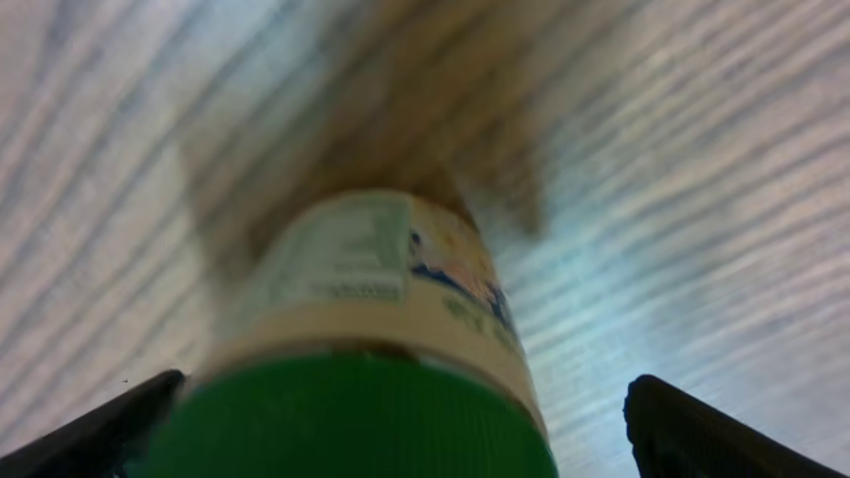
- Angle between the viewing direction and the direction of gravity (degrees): 28
